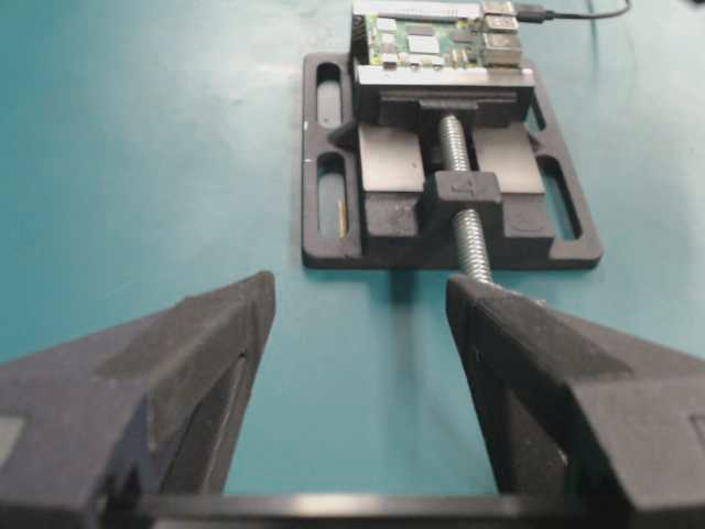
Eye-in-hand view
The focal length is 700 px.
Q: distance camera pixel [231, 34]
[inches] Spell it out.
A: Twenty-one inches.
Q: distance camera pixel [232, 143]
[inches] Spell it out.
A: Seventeen inches.
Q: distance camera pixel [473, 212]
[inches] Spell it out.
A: Thirteen inches.
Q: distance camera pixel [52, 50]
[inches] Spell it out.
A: Twenty inches.
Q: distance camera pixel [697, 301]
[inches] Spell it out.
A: Fifteen inches.
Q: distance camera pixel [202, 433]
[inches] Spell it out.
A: Five inches.
